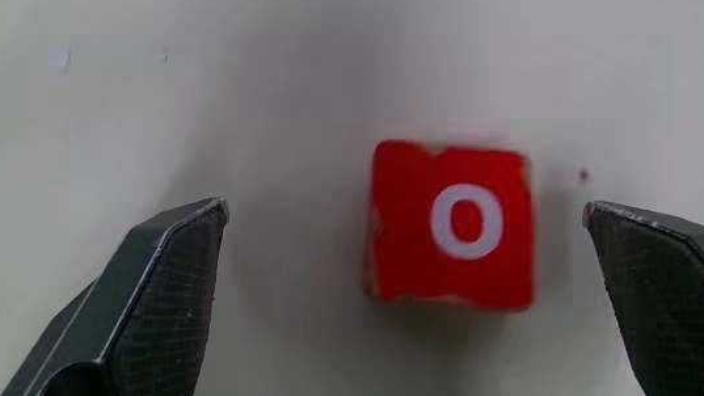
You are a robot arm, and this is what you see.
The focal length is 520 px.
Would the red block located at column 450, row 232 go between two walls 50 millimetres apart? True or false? true
